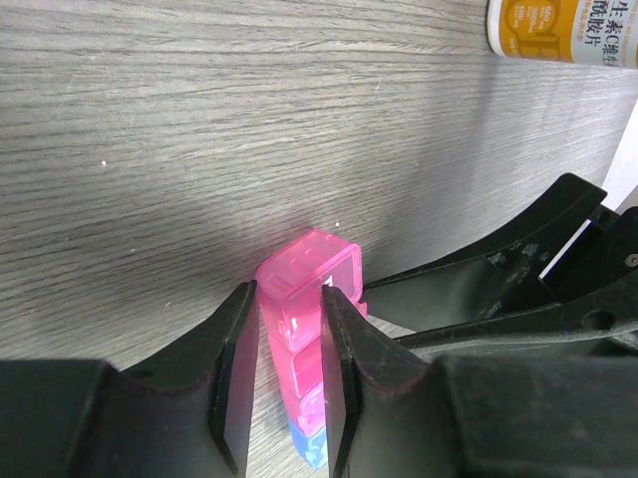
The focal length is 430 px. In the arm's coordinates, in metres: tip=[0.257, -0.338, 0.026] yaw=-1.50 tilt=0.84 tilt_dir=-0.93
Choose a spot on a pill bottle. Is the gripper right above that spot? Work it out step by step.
Pill bottle: at (627, 34)
Going straight down, the gripper lands at: (284, 292)
Gap right in the picture ≈ 0.134 m
Gap up in the picture ≈ 0.082 m
Picture right, in the arm's axes = (cos(yaw), sin(yaw)) = (cos(-1.50), sin(-1.50)) = (0.071, -0.997)
Picture up, in the arm's axes = (-sin(yaw), cos(yaw)) = (0.997, 0.071)
Move = gap right × picture right + gap up × picture up = 0.134 × (0.071, -0.997) + 0.082 × (0.997, 0.071) = (0.091, -0.128) m
Target = tip + move = (0.257, -0.338) + (0.091, -0.128) = (0.348, -0.466) m
Length of the move = √(0.091² + (-0.128)²) = 0.157 m
Lined up (within 0.02 m)? 0.157 ≥ 0.02, so no
